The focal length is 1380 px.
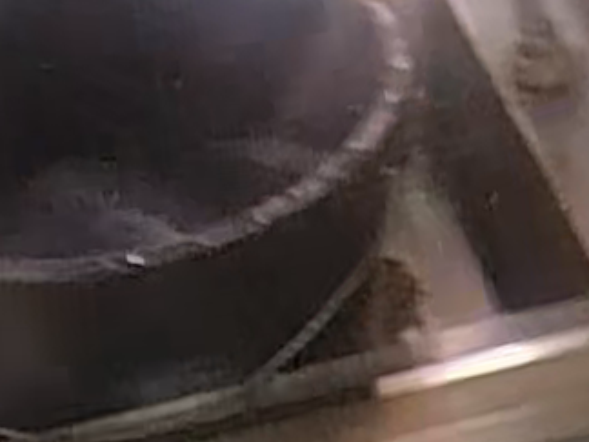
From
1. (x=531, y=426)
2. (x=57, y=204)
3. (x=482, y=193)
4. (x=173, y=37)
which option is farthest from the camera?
(x=482, y=193)

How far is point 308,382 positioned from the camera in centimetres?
76.3

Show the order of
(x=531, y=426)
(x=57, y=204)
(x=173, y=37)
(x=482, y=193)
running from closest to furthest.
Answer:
(x=531, y=426)
(x=173, y=37)
(x=57, y=204)
(x=482, y=193)

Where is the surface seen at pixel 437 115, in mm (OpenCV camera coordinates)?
(123, -91, 1179)

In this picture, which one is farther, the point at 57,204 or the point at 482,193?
the point at 482,193

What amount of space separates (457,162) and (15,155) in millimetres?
406

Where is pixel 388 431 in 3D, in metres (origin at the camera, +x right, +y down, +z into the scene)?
(0.048, 0.109, 0.712)

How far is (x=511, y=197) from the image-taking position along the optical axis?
1212 millimetres

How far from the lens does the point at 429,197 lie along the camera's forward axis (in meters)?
1.130

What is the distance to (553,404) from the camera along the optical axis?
712 mm

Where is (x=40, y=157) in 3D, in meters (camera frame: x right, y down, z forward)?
(-0.180, -0.045, 1.003)

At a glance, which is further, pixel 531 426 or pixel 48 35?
pixel 48 35

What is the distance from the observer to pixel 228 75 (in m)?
0.947

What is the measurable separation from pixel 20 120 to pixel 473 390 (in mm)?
411

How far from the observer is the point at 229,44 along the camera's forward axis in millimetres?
928

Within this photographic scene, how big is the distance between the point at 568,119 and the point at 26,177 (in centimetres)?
39.4

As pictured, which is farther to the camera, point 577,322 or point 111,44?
point 111,44

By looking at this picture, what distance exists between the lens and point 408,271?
1117 mm

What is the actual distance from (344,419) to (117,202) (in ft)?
1.210

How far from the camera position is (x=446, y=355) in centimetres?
76.5

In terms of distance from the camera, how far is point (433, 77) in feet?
3.655

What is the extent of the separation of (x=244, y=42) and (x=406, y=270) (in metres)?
0.277

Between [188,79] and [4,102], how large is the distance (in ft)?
0.423
